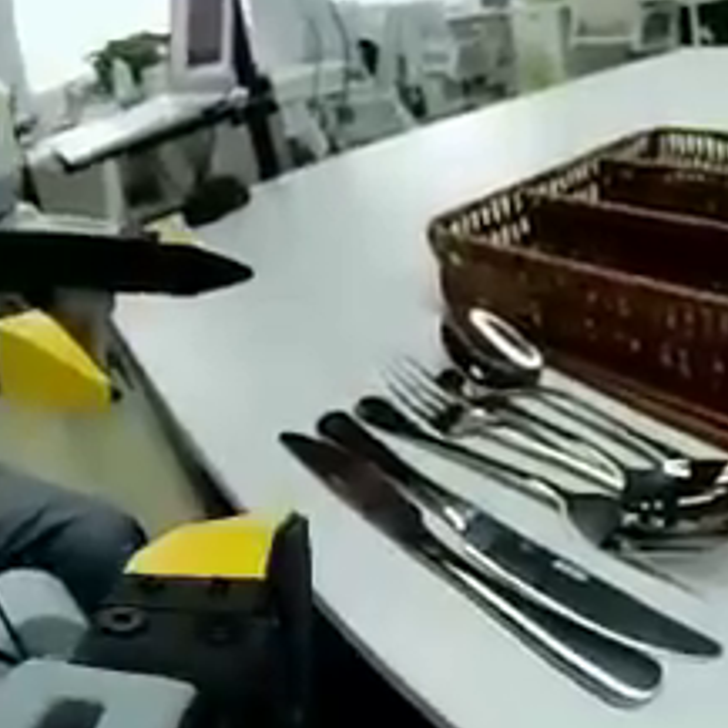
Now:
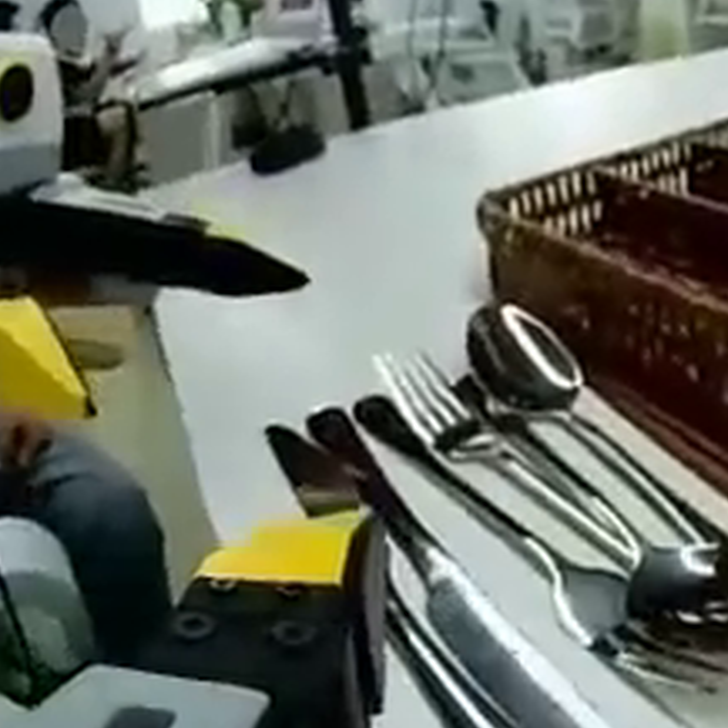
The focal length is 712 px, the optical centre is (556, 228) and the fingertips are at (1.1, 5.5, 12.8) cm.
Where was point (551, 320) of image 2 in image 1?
[509, 317]
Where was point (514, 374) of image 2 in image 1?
[491, 361]
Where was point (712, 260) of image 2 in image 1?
[630, 252]
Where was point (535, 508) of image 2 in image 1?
[529, 458]
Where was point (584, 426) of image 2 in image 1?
[554, 394]
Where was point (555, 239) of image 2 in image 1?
[503, 249]
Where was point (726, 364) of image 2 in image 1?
[663, 331]
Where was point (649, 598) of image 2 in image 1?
[640, 500]
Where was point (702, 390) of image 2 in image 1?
[645, 357]
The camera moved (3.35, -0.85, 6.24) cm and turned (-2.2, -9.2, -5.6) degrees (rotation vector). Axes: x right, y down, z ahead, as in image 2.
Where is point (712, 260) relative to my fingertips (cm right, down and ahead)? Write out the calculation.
Match in image 1: (630, 252)
Lens distortion: too large to triangulate
Depth ≈ 36.0 cm
Right of the camera = (x - centre x) × depth / focal length = (712 - 556) × 36.0 / 712 = 7.9 cm
Down from the camera = (y - centre y) × depth / focal length = (260 - 228) × 36.0 / 712 = 1.6 cm
From the fingertips = (right, down, depth) - fingertips = (7.9, 1.6, 36.0) - (1.1, 5.5, 12.8) = (6.8, -3.9, 23.2) cm
Between the fingers? no
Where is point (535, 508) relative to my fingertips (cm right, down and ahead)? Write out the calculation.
Match in image 1: (529, 458)
Lens distortion: noticeable, but triangulation still works here
With the camera's turn undone = (529, 458) rotated by (2.2, 9.2, 5.6) degrees = (622, 431)
Parallax in x = 622 - 535 = 87 px
Pixels from centre = 622 - 556 = 66 px
Depth = (focal length × move right - pixels from centre × move ahead) / parallax = (712 × 3.35 - 66 × 6.24) / 87 = (2385.2 - 411.84) / 87 = 1973.36 / 87 = 22.7 cm
Right of the camera ≈ -0.7 cm
Down from the camera ≈ 9.5 cm
From the fingertips = (right, down, depth) - fingertips = (-0.7, 9.5, 22.7) - (1.1, 5.5, 12.8) = (-1.8, 4.0, 9.9) cm
Between the fingers? no
